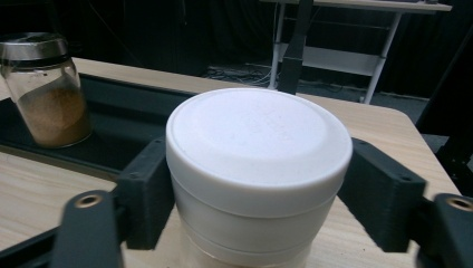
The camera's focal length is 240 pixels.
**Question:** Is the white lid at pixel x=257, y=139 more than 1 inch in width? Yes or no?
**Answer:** yes

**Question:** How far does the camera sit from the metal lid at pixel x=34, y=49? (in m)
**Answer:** about 0.223 meters

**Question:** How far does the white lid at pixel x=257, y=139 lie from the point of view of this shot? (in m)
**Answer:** about 0.074 meters

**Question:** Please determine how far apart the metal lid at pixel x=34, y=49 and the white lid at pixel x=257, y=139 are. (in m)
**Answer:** about 0.257 meters

